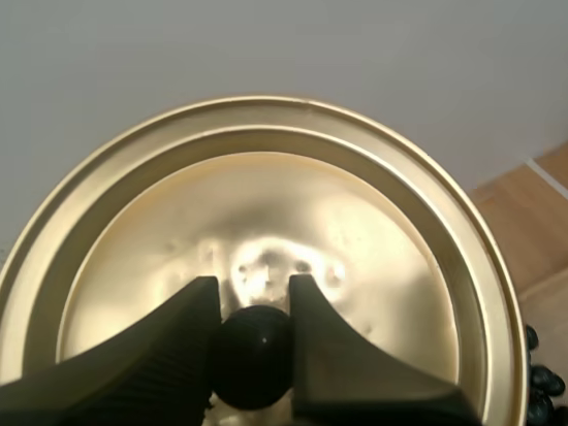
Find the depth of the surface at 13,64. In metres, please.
Its depth is about 0.204 m.
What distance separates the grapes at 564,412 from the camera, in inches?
I'd say 13.1 in.
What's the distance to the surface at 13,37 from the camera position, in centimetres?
About 19.5 cm.
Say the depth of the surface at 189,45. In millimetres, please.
Estimated at 234 mm.
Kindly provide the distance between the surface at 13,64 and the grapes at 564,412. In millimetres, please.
The distance is about 466 mm.
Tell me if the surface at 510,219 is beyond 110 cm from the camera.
no
